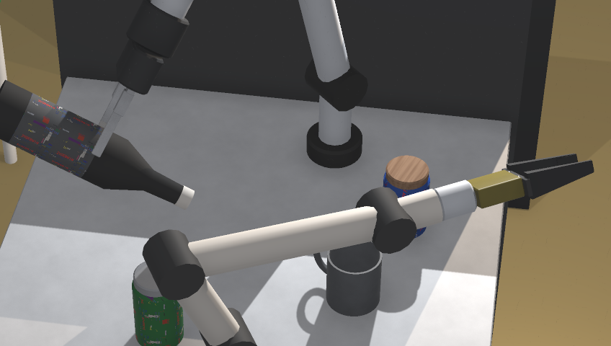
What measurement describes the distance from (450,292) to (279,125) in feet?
1.461

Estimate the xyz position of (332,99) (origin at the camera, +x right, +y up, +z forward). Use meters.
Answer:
(0.040, 0.109, 2.659)

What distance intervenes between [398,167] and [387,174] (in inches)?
0.82

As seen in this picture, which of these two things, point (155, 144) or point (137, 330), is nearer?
point (137, 330)

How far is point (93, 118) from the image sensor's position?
2.843 meters

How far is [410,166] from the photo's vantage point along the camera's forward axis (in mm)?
2591

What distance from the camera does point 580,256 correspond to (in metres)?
3.825

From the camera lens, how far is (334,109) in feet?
8.856

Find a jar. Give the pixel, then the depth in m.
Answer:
(155, 312), 2.412 m

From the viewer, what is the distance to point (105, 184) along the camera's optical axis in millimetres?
2442

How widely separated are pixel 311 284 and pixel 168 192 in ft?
0.856

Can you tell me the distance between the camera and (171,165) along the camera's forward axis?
9.060 ft

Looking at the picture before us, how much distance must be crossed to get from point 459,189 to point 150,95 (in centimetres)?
76.1

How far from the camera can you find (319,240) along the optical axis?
87.59 inches

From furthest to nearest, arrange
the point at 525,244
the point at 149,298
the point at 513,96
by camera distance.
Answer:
the point at 525,244
the point at 513,96
the point at 149,298

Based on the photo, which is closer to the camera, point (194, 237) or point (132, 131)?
point (194, 237)

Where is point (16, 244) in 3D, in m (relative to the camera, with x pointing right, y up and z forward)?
(-0.427, -0.105, 2.627)

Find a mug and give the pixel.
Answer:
[352,278]

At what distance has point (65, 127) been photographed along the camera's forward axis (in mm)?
2412
